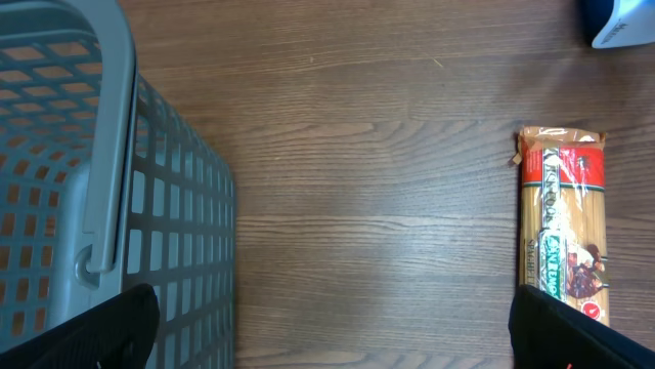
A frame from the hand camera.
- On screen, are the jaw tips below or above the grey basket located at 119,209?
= Below
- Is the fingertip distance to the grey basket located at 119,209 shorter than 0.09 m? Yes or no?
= No
